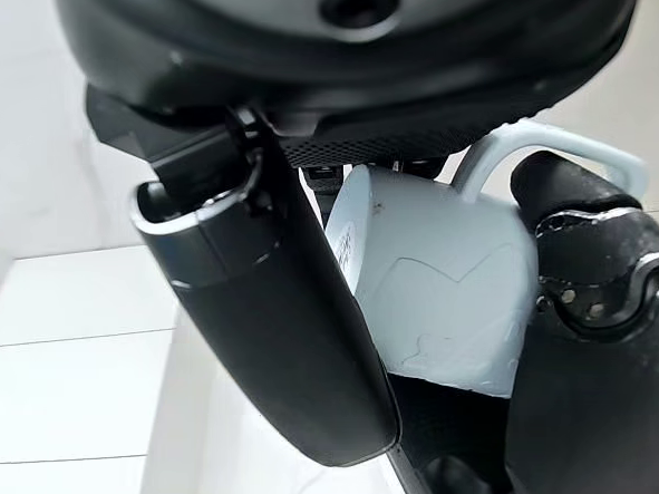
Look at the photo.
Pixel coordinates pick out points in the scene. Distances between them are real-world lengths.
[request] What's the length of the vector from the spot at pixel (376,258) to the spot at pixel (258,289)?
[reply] The straight-line distance between the spot at pixel (376,258) and the spot at pixel (258,289) is 1.3 inches.
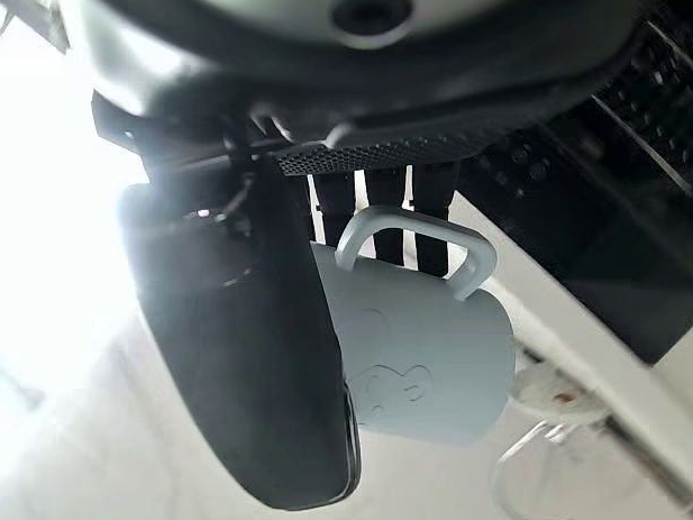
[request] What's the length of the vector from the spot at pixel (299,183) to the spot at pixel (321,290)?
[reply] The straight-line distance between the spot at pixel (299,183) and the spot at pixel (321,290) is 2.4 inches.
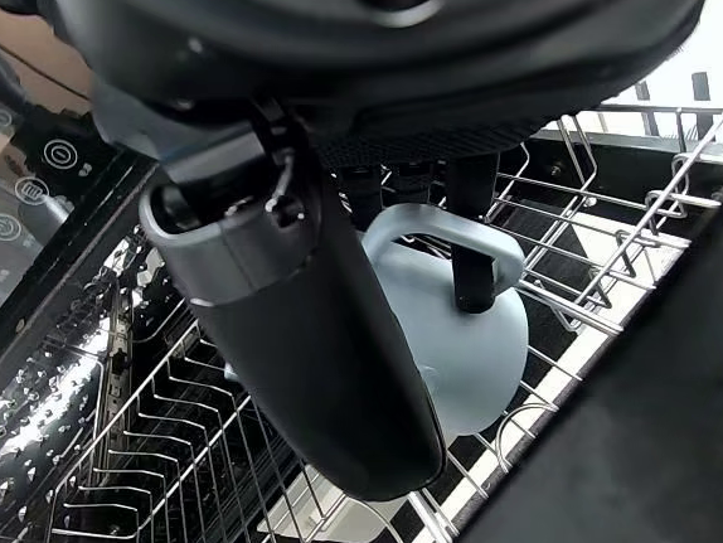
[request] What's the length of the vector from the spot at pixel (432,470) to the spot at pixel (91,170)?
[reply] The straight-line distance between the spot at pixel (432,470) and the spot at pixel (91,170) is 8.3 inches.
